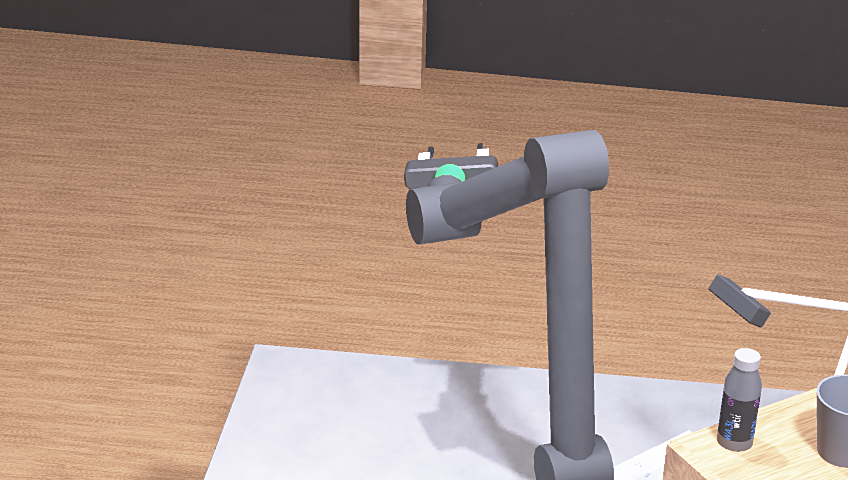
Prompt: Quick one: depth of the point at (575, 450) (m)? Tell me briefly.
Response: 2.18 m from the camera.

Prompt: The point at (543, 475) — depth (m)? Tell me briefly.
Response: Close to 2.22 m.

Prompt: depth of the point at (417, 266)
(in m) Tell me briefly.
Response: About 4.20 m from the camera.

Prompt: Depth reading at the bottle at (740, 402) (m)? Tell me briefly.
Response: Maybe 1.90 m.

Prompt: How far is the point at (563, 455) from where the picture was taken (m)? Answer in a sentence.
Response: The depth is 2.19 m.

Prompt: Need depth of the point at (539, 395) from the camera. (in m) Tell me briefly.
Response: Somewhere near 2.54 m.

